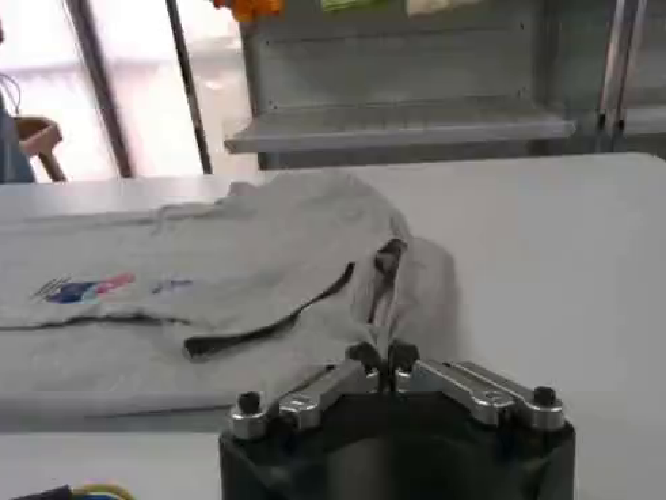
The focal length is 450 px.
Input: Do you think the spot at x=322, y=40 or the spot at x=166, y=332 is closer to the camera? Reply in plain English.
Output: The spot at x=166, y=332 is the nearer one.
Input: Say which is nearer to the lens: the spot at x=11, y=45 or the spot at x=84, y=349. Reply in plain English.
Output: The spot at x=84, y=349 is closer to the camera.
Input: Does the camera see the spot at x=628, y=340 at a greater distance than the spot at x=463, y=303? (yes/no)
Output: No
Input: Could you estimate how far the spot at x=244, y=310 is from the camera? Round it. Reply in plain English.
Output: Depth: 12 inches.
